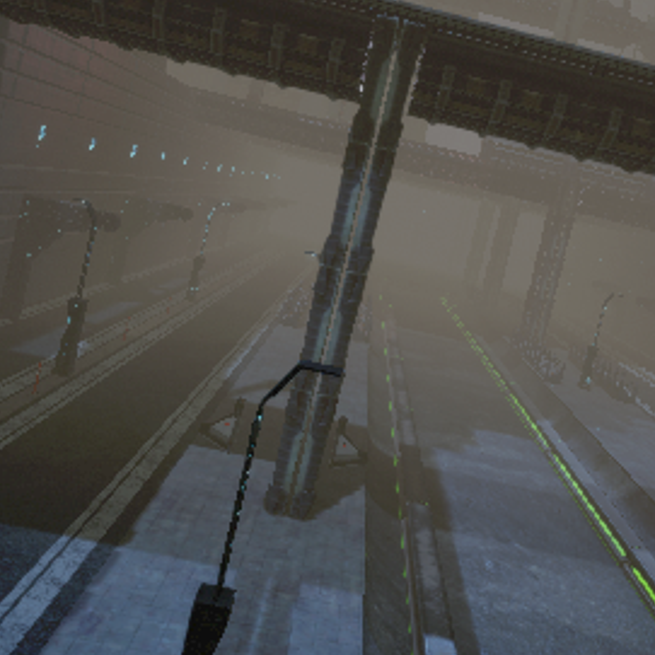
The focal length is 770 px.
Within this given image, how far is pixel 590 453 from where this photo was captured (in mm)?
32306

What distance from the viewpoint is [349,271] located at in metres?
18.2

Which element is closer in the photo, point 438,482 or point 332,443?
point 332,443

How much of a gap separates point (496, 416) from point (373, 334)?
44.9 ft

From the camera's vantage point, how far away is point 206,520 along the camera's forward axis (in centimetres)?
1837

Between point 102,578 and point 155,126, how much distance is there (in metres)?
34.0

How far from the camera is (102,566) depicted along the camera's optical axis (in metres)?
15.7

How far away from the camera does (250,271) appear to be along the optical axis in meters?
60.9

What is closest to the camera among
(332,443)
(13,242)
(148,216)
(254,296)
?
(332,443)

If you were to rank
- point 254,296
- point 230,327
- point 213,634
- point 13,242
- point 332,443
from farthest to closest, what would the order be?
point 254,296
point 230,327
point 13,242
point 332,443
point 213,634

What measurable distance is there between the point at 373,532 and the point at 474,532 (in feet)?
13.7

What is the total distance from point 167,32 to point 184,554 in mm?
11250

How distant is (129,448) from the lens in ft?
70.9

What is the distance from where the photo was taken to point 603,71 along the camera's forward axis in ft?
54.1

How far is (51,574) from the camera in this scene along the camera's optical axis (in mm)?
15203

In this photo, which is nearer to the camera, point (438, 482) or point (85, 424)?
point (85, 424)

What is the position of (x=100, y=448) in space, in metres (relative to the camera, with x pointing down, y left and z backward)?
(2.92, 5.66, -21.21)

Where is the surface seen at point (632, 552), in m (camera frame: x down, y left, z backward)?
(6.39, -8.89, -22.43)

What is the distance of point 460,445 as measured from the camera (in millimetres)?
31597

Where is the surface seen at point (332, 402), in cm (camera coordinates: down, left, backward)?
(166, -21, -1877)

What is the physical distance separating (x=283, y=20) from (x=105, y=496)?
11416 mm

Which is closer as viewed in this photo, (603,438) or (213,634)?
(213,634)

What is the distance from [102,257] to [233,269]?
18104 mm
